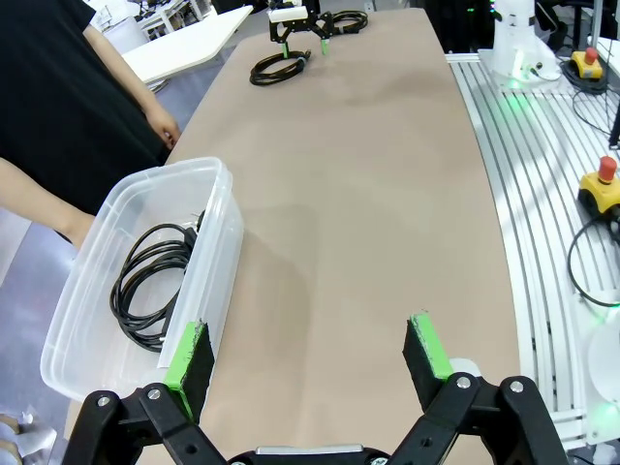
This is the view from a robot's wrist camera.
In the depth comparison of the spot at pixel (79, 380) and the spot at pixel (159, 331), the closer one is the spot at pixel (79, 380).
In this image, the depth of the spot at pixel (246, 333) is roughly 414 mm.
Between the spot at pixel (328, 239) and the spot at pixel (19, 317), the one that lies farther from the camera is the spot at pixel (19, 317).
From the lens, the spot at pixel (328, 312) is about 402 mm away.
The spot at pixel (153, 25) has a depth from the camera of 3074 mm.
